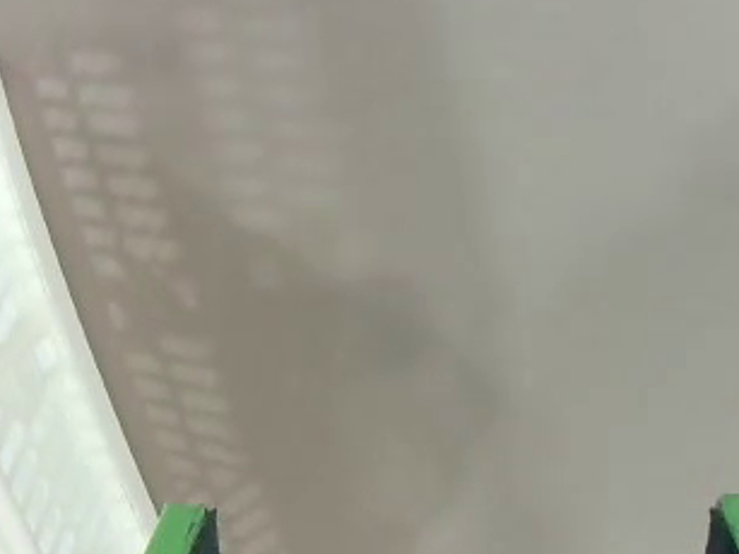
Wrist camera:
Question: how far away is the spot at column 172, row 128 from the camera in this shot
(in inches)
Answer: 11.5

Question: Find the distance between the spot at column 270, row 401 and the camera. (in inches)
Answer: 12.6

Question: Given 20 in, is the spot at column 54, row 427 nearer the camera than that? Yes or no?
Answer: yes

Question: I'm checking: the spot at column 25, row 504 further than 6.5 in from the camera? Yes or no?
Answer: yes

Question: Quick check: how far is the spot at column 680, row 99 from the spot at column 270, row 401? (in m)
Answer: 0.180

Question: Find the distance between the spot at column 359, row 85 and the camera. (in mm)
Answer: 282

